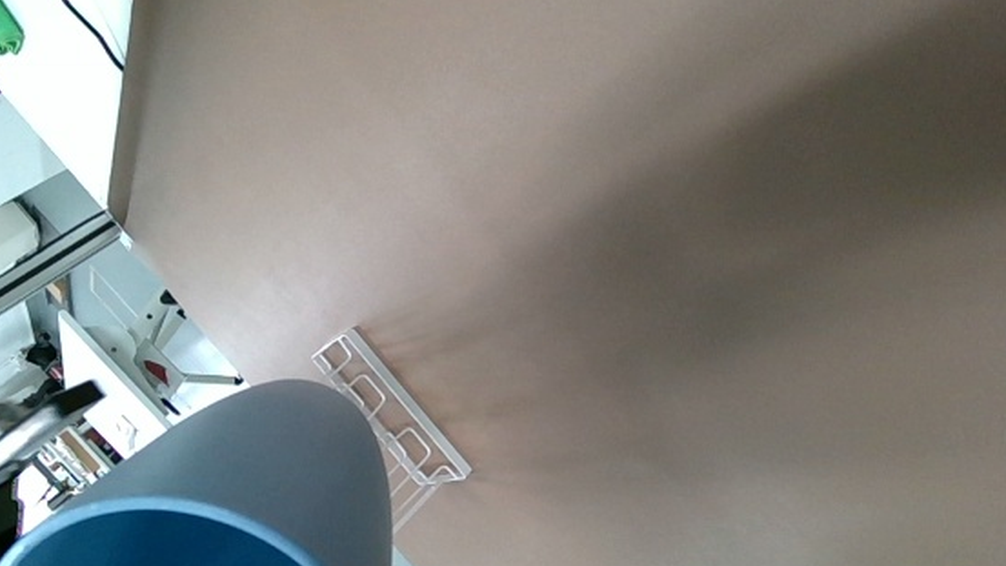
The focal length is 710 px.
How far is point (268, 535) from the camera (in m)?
0.12
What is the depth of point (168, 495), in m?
0.12
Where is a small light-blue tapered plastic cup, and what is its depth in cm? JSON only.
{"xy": [210, 555], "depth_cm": 20.6}
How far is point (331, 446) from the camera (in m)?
0.16
